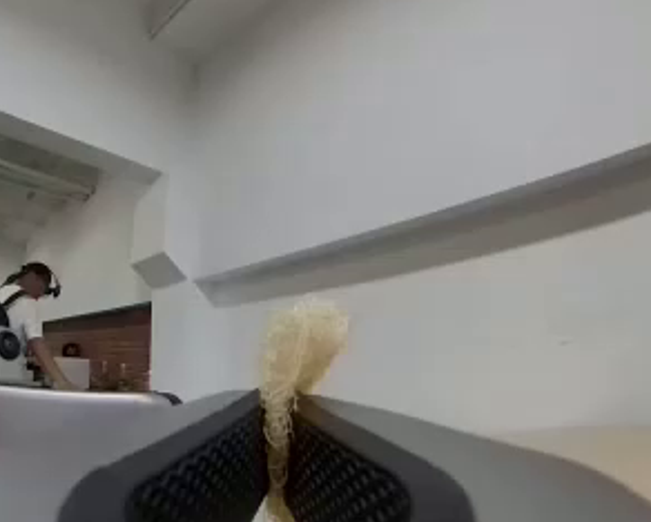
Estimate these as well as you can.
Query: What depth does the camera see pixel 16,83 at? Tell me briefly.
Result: Measured from the camera, pixel 16,83 is 1059 millimeters away.
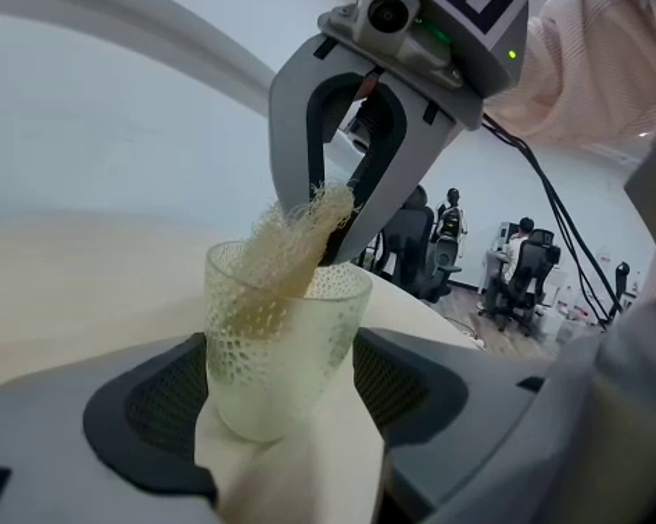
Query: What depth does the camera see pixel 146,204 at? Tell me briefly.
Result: Measured from the camera, pixel 146,204 is 528 millimeters away.
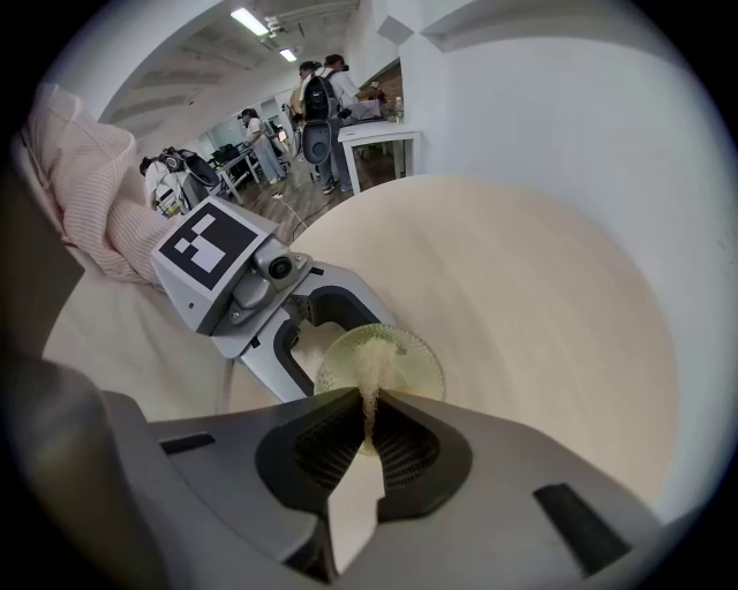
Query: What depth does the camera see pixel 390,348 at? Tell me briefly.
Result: Measured from the camera, pixel 390,348 is 116 millimeters away.
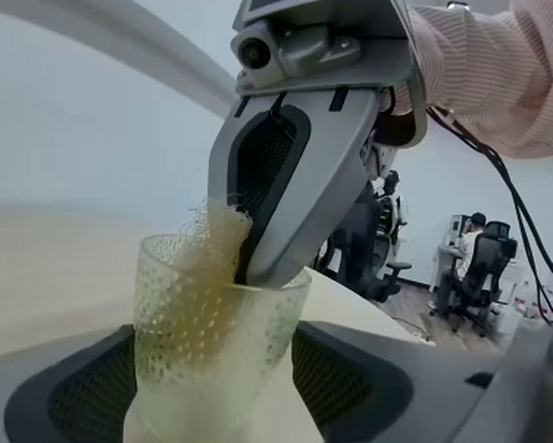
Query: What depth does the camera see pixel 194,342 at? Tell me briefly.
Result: Measured from the camera, pixel 194,342 is 76 millimeters away.
